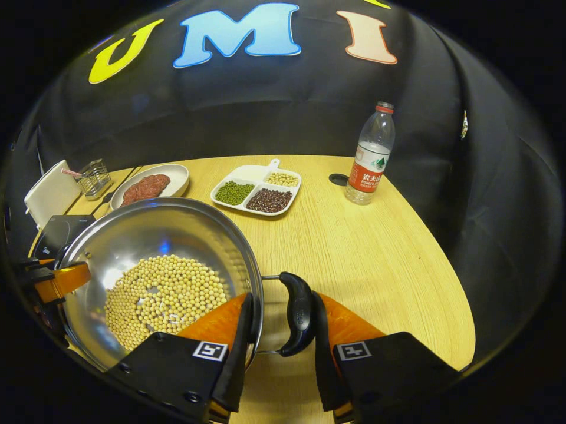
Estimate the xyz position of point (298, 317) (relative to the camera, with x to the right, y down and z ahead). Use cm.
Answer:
(1.0, 7.4, 10.0)

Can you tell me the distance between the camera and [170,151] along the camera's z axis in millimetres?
513

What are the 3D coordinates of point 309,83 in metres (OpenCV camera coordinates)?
(0.073, -0.406, 0.408)

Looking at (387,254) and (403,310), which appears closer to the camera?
(403,310)

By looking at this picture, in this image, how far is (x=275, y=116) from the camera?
475mm

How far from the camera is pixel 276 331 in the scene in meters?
0.171

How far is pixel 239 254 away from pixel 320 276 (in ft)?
0.409

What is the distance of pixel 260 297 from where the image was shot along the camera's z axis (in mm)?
123

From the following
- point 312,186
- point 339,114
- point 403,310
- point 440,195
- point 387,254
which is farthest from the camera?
point 440,195

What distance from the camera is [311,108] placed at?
46.3cm

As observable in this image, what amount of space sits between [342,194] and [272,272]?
25.0cm

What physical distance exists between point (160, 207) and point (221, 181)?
0.647ft

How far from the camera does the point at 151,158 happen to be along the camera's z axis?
1.705 ft

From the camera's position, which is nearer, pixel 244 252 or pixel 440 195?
pixel 244 252

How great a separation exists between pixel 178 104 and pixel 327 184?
0.500 metres

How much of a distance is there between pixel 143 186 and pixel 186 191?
0.111 metres

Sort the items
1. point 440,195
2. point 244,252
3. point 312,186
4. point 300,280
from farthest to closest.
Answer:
point 440,195, point 312,186, point 244,252, point 300,280

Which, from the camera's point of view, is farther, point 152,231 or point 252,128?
point 252,128

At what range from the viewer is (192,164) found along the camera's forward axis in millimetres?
500

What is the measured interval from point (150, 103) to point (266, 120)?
15.07 inches

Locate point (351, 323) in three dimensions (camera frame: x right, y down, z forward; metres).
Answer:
(0.039, 0.071, 0.085)

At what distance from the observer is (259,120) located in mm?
481

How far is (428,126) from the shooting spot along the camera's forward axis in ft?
1.488
